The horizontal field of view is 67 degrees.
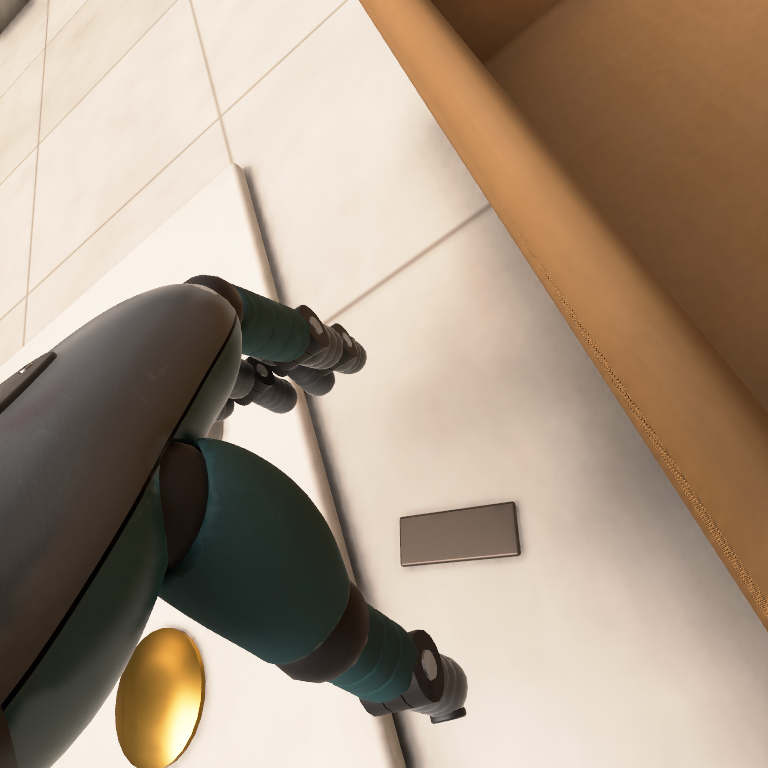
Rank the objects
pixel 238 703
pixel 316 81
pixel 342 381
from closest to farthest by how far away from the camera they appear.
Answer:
pixel 238 703 → pixel 342 381 → pixel 316 81

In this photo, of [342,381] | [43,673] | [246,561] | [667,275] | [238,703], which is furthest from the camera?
[342,381]

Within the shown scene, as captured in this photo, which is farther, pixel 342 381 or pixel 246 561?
pixel 342 381

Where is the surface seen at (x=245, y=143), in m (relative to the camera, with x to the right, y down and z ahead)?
(-0.121, -0.210, 0.504)

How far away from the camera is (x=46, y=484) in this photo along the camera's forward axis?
0.076 metres

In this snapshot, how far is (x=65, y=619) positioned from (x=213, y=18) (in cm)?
73.1

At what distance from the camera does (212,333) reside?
11.8 centimetres

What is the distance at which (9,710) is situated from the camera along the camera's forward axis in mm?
63

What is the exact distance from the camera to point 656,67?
0.979ft

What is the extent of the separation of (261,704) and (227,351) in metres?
0.226

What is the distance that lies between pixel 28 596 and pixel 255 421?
0.934ft

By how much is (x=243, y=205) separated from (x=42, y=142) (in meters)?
0.546

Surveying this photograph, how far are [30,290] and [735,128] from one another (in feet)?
2.187

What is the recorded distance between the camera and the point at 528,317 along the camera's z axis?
0.291 meters

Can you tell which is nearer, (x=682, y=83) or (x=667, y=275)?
(x=667, y=275)

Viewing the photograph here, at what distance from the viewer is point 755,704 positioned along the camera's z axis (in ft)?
0.631

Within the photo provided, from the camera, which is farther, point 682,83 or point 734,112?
point 682,83

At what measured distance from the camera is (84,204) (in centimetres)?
64.4

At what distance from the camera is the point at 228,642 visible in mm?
301

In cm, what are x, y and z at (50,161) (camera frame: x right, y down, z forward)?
(-43.6, -29.1, 75.4)

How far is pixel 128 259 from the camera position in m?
0.512

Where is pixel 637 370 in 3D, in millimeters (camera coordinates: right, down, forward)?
(14, -1, 33)

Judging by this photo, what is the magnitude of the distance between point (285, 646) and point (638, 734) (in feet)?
0.544
